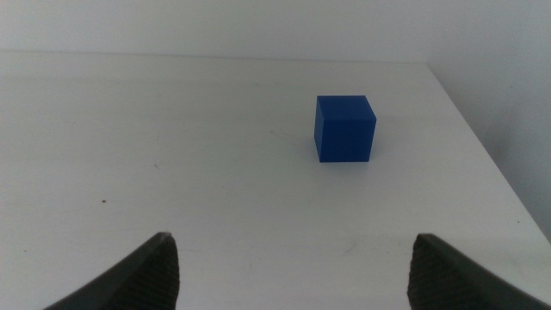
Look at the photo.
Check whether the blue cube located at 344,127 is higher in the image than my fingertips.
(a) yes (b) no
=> a
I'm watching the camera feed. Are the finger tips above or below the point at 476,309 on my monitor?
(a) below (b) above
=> b
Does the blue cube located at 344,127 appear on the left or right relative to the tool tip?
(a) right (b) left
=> a
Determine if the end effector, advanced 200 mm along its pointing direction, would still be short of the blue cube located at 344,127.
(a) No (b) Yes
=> b
